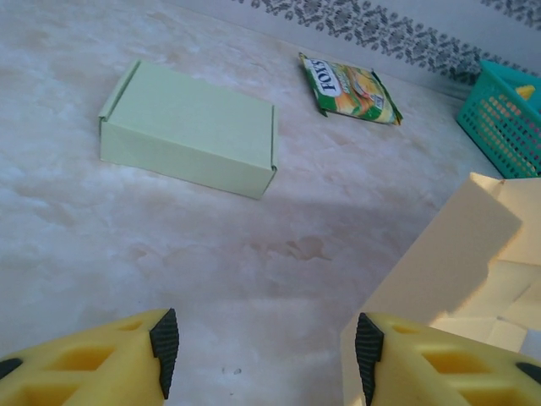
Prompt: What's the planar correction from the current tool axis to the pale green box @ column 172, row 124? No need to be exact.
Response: 82 millimetres left; 9 millimetres up

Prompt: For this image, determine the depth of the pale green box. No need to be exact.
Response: 285 millimetres

